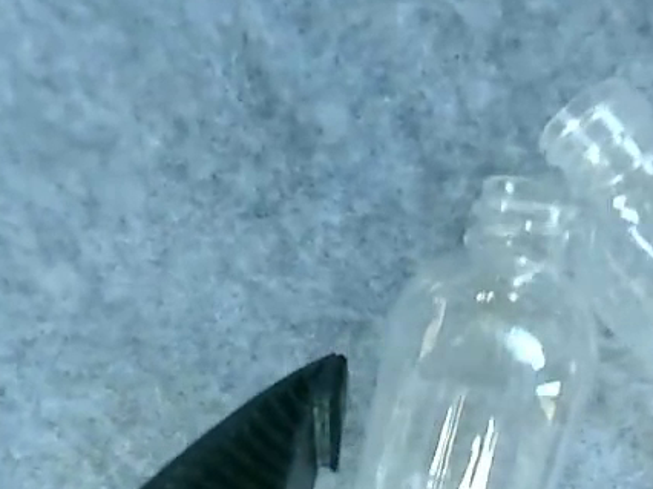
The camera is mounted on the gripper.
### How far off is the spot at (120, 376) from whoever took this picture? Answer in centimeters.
About 17.1 cm.

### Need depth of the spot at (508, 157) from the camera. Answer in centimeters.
About 14.1 cm.

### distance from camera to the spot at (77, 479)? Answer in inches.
About 7.2 in.

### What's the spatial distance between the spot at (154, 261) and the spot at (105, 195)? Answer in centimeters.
About 1.7 cm.

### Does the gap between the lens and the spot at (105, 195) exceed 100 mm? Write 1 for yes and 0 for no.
1

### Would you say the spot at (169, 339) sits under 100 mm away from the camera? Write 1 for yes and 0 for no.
0

